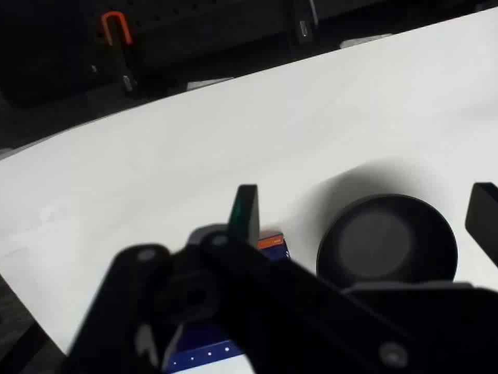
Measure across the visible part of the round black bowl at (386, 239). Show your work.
Actual size ≈ 15.8 cm
Edge pixels: (320, 244), (453, 235)
Apparent size = √((453 − 320)² + (244 − 235)²) = 133 px
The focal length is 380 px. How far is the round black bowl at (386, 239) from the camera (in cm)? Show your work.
Depth = focal length × actual size / apparent size = 380 × 15.8 / 133 = 45.1 cm
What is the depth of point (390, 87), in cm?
46.5
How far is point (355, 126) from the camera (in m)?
0.474
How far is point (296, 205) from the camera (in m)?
0.493
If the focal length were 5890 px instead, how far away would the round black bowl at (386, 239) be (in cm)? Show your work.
Depth = focal length × actual size / apparent size = 5890 × 15.8 / 133 = 699.7 cm
